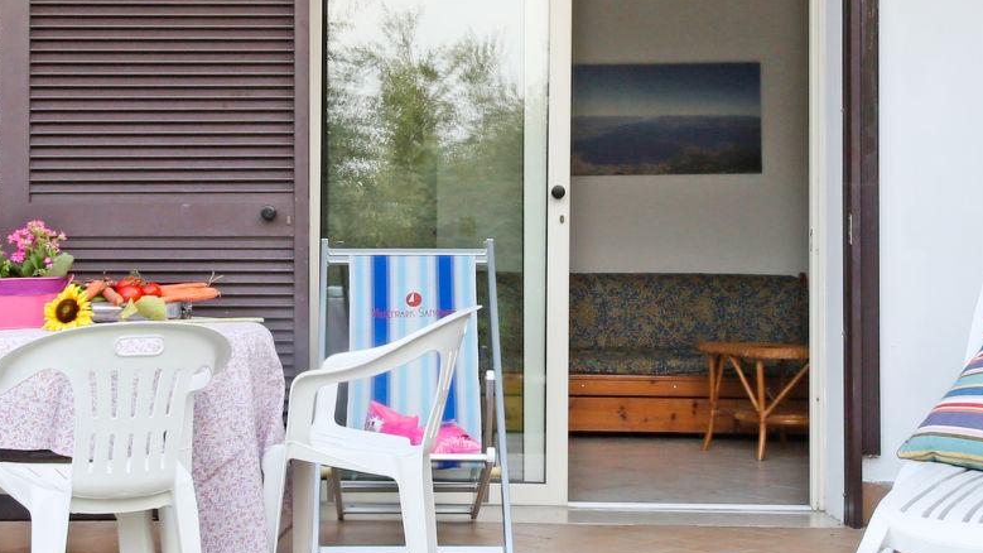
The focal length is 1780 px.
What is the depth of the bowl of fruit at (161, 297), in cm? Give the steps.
Endpoints: (88, 294), (220, 294)
Actual span ≈ 33.9 cm
Span in pixels = 220 - 88 = 132 px
Distance from the camera = focal length * actual span / span in pixels = 1780 * 33.9 / 132 = 457.1 cm
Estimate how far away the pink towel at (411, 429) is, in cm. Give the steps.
Endpoints: (365, 418), (482, 449)
Actual span ≈ 37.7 cm
Span in pixels = sqrt((482 - 365)^2 + (449 - 418)^2) = 121 px
Distance from the camera = focal length * actual span / span in pixels = 1780 * 37.7 / 121 = 554.6 cm
